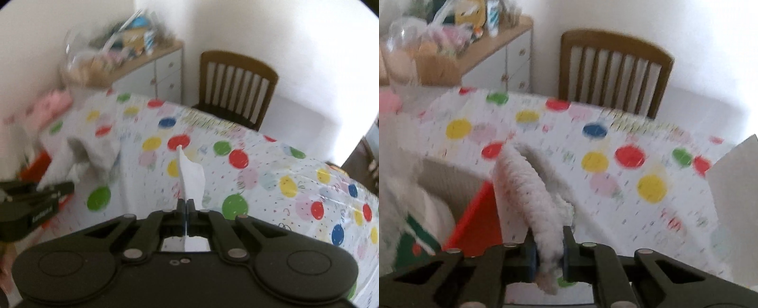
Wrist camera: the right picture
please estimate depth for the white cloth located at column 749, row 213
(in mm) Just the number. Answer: 173
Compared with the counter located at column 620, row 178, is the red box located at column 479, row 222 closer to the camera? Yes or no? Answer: yes
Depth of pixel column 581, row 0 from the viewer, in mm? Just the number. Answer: 874
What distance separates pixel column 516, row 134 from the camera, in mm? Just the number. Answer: 366
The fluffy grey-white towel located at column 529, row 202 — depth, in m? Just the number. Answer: 0.122
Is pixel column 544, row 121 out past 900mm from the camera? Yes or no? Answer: no
